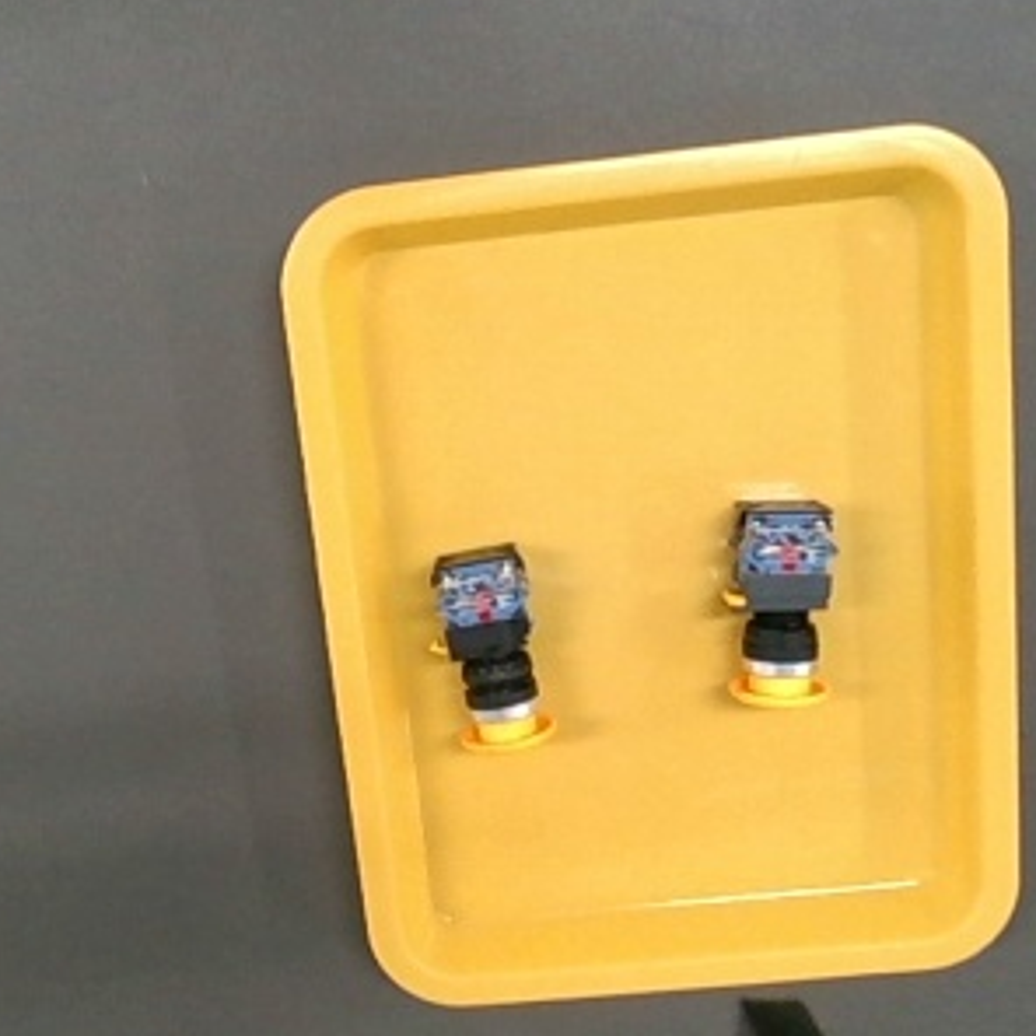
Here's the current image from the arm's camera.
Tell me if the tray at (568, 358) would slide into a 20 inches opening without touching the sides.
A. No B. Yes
B.

